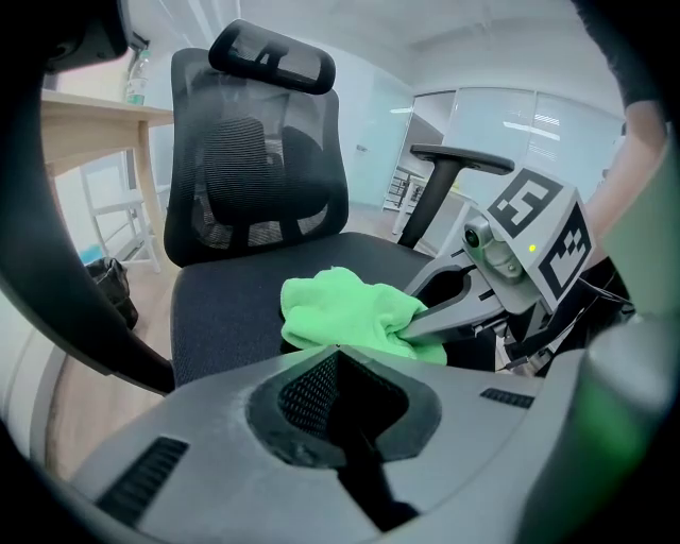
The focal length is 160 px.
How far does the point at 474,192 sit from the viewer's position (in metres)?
1.530

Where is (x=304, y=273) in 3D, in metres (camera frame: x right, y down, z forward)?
(-0.054, 0.010, 0.257)

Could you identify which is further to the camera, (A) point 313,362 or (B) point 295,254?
(B) point 295,254

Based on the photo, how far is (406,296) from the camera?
0.142m

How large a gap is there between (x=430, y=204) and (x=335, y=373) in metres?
0.408

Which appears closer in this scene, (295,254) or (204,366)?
(204,366)

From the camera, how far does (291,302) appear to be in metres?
0.155

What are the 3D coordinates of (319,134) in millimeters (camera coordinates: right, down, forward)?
(-51, -375, 372)

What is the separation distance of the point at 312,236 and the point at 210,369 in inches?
16.07

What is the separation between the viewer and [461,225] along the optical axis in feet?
4.979

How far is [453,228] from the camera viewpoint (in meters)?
1.605

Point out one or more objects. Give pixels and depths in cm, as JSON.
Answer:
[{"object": "seat", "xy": [223, 310], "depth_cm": 15.5}]

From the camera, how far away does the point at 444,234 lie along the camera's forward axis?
196.1 cm

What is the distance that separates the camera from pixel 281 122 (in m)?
0.302

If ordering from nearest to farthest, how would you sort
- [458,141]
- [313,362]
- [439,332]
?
[313,362] < [439,332] < [458,141]

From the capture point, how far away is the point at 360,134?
2264mm

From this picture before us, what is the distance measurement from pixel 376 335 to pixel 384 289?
4.4cm

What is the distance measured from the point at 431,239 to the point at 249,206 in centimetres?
247.0
